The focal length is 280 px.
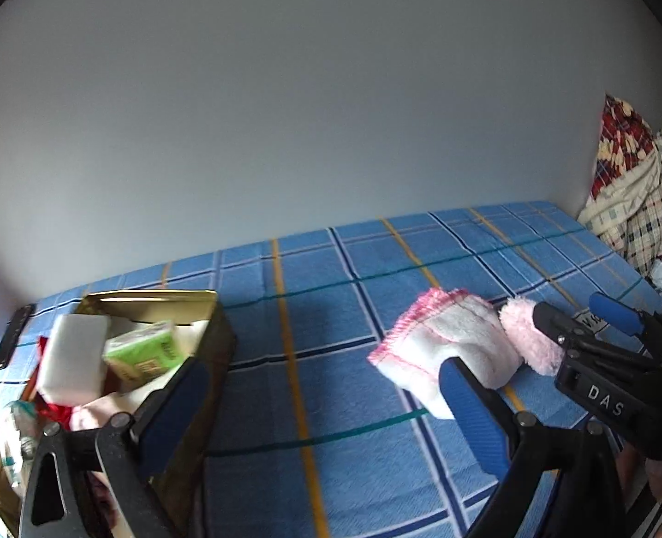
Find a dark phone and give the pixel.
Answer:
(12,333)

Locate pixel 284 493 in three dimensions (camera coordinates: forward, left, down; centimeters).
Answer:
(13.2, 2.7, 13.8)

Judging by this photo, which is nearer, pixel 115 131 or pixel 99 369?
pixel 99 369

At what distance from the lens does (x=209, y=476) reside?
13.8 cm

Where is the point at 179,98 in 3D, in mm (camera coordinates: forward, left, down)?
(252, 175, -202)

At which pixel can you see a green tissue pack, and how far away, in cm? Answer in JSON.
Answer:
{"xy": [146, 356], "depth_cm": 17.2}

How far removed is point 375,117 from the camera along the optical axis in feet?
1.06

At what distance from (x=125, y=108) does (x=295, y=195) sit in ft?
0.85

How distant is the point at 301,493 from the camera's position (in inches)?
5.18

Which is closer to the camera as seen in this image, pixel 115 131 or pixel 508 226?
pixel 115 131

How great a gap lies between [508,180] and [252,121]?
0.43 meters

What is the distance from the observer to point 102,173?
0.871 ft

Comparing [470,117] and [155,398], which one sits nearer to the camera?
[155,398]

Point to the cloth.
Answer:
(450,351)

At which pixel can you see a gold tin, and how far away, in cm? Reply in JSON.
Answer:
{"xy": [202, 347], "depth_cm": 17.7}

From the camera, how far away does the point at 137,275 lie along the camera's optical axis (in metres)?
0.34

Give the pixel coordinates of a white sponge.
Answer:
(72, 365)

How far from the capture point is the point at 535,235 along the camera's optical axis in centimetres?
35.1

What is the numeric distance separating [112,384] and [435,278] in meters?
0.32

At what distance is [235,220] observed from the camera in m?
0.36

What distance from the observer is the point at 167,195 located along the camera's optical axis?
0.31 m

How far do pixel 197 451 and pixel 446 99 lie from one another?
0.47m
